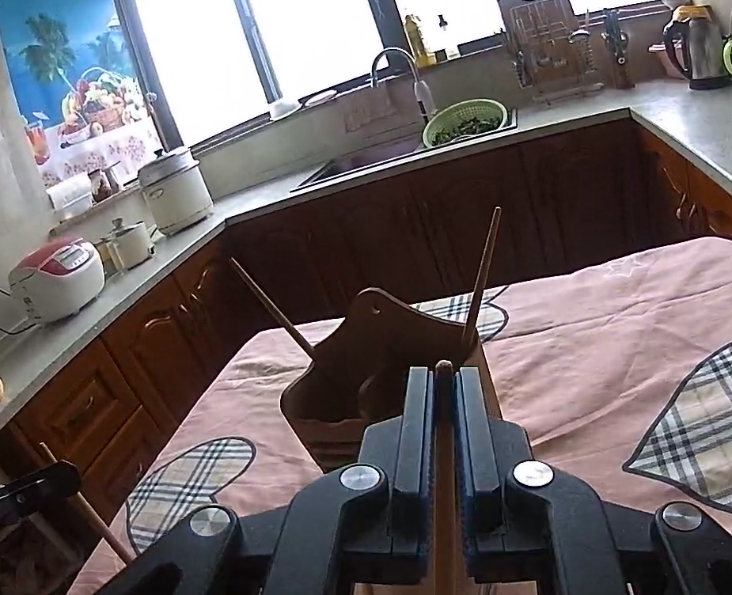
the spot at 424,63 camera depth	1693 mm
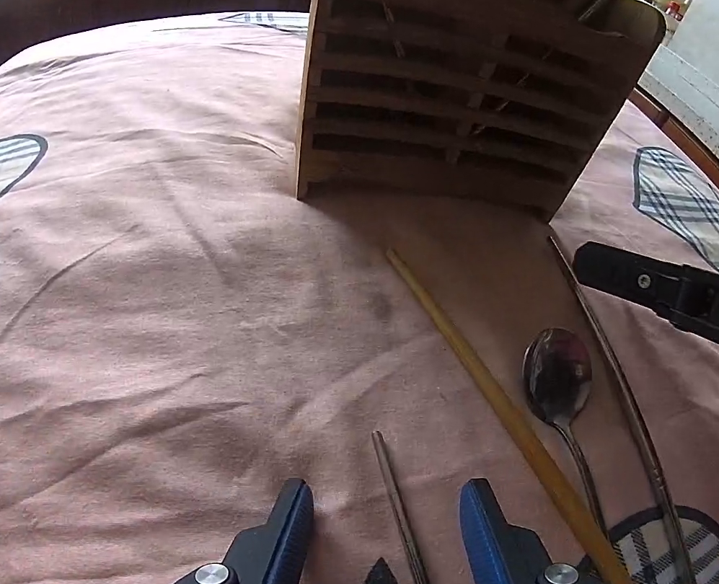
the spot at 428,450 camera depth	144 mm
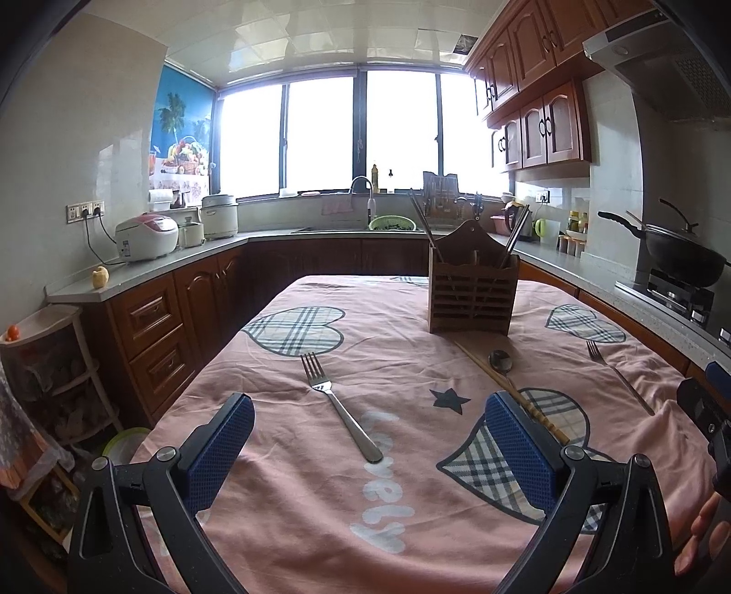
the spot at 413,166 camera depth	2119 mm
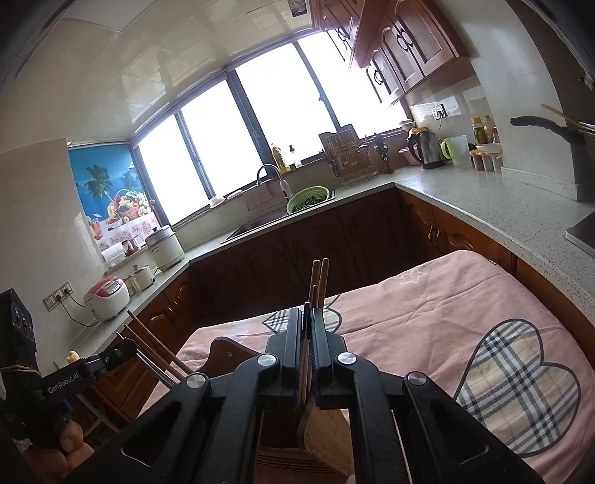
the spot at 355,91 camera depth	1484 mm
